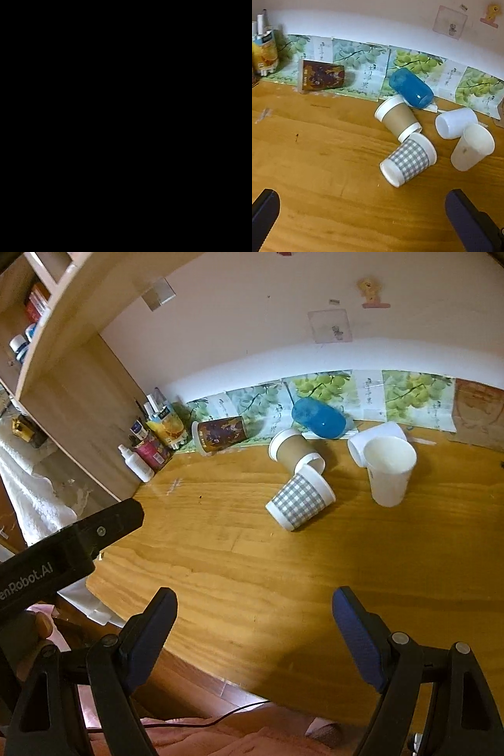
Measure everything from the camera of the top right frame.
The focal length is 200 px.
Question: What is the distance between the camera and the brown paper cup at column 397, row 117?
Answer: About 15.2 in from the camera.

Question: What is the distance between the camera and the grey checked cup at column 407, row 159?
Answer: About 12.7 in from the camera.

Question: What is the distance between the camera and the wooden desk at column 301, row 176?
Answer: About 13.9 in from the camera.

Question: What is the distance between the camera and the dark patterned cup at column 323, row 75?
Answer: About 17.8 in from the camera.

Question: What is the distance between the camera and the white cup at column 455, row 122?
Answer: About 15.5 in from the camera.

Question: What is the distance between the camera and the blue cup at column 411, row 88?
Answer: About 17.9 in from the camera.

